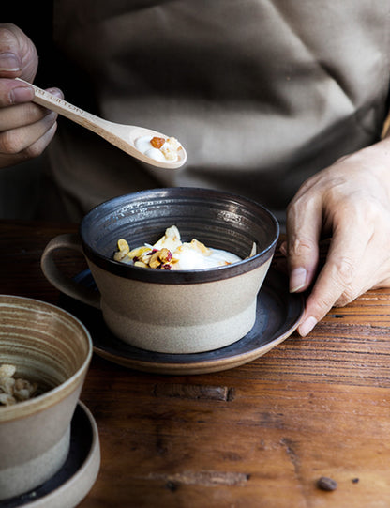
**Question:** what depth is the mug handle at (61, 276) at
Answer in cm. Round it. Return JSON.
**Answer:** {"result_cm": 52}

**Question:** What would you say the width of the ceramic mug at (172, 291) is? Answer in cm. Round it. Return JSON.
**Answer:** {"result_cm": 13}

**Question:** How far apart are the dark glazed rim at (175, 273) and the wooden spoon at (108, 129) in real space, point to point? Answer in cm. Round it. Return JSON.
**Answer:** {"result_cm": 14}

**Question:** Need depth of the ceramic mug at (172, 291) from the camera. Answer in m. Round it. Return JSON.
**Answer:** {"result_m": 0.46}

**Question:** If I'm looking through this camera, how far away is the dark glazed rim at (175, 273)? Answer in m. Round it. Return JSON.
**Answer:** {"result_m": 0.46}

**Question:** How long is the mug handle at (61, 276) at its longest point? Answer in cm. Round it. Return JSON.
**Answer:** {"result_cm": 5}

